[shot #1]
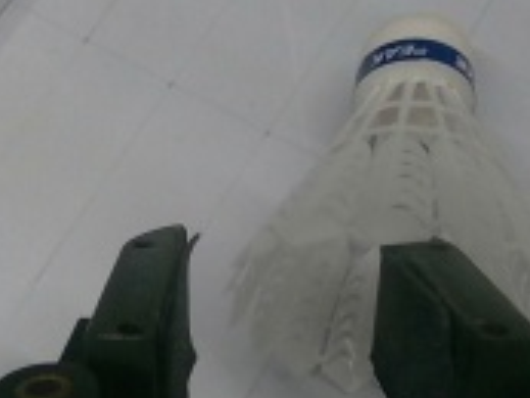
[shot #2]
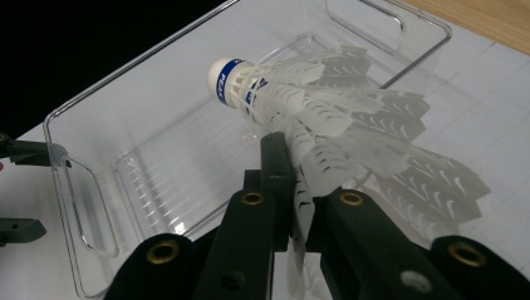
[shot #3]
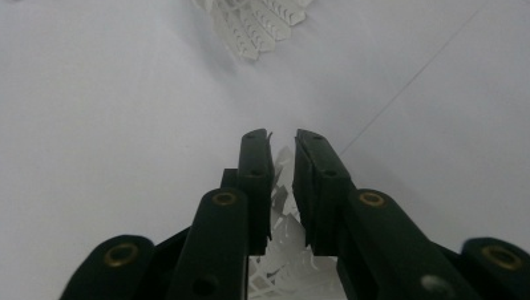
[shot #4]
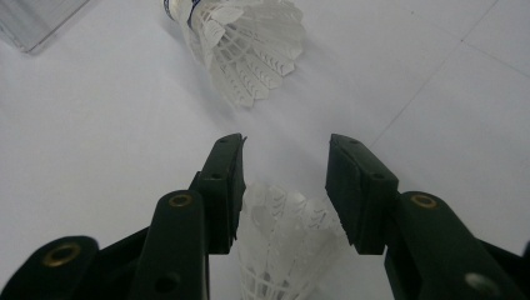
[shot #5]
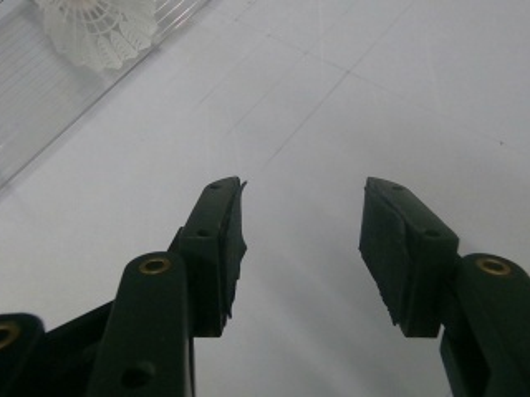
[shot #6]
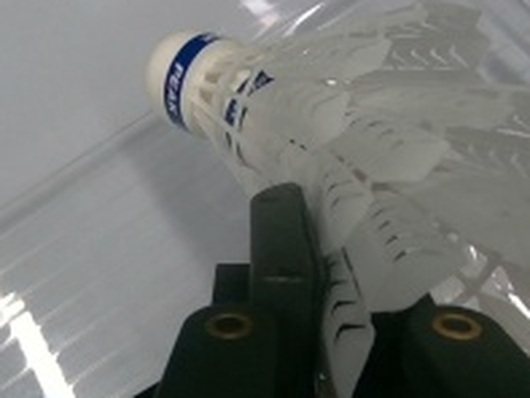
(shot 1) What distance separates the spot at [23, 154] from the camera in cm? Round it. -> 18 centimetres.
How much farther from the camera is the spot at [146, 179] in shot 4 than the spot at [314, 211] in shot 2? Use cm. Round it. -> 9 centimetres.
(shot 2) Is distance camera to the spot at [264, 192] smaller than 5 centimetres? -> No.
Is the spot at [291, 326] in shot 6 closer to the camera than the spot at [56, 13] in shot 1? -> Yes.
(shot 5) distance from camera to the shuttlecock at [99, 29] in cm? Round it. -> 26 centimetres.
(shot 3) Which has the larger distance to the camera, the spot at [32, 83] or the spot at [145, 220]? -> The spot at [32, 83].
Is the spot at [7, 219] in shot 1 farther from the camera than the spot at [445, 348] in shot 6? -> Yes.
